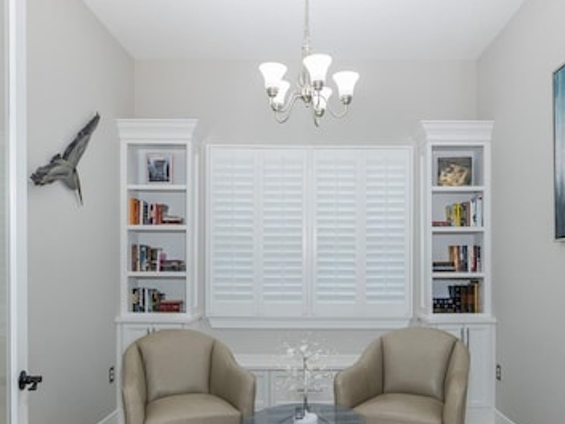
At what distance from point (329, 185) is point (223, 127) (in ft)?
3.61

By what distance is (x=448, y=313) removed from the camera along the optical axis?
3997 mm

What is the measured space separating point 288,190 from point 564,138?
2161 mm

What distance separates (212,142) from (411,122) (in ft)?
5.92

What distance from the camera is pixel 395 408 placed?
2736 mm

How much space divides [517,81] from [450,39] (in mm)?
760

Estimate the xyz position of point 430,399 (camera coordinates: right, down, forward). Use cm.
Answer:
(95, 119, 297)

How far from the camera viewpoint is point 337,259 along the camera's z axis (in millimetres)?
4251

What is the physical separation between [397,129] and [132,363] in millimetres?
3000

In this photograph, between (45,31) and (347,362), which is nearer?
(45,31)

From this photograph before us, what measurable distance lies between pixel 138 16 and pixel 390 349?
3.08 metres

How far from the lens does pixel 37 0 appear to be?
3.10m

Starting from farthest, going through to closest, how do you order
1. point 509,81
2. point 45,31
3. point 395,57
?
point 395,57 > point 509,81 > point 45,31

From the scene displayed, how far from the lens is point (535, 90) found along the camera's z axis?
11.0 feet

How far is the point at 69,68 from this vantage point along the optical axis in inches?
137

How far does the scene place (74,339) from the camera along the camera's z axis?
337cm

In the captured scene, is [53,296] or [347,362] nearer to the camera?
[53,296]

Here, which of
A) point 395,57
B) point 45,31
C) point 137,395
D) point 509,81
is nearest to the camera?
point 137,395

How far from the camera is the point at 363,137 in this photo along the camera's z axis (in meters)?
4.49

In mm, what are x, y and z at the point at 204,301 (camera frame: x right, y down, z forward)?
(-692, 810, 4351)

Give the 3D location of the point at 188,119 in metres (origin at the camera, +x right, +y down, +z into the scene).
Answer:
(-0.80, -0.78, 4.35)

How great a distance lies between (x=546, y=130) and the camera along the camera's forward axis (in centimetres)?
320
